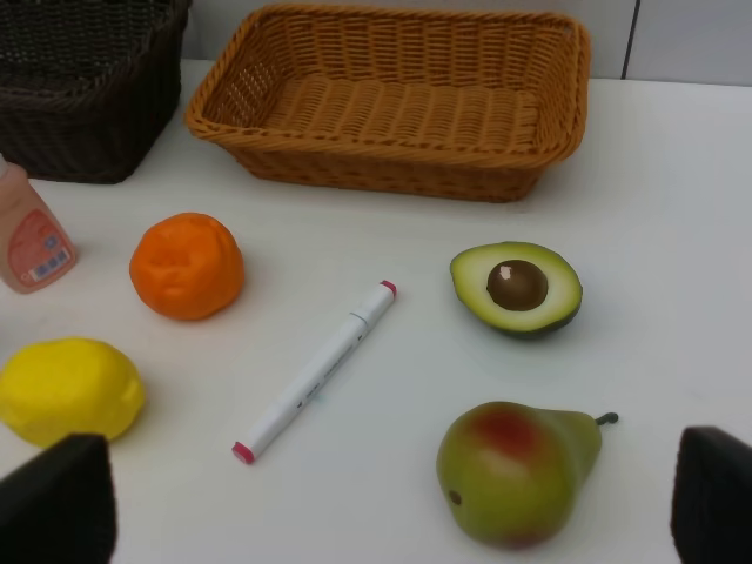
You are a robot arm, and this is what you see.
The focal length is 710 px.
Would you say the marker is less than 0.2 m from the gripper's fingertips? True or false?

false

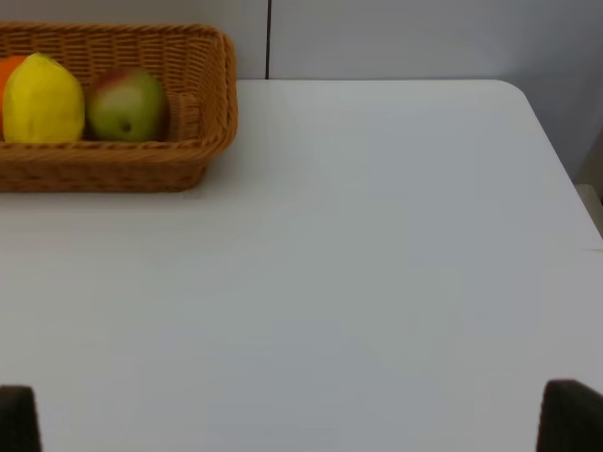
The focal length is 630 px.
Would you say the tan basket near (94,168) is less than 1 m from the gripper's fingertips? True or false?

true

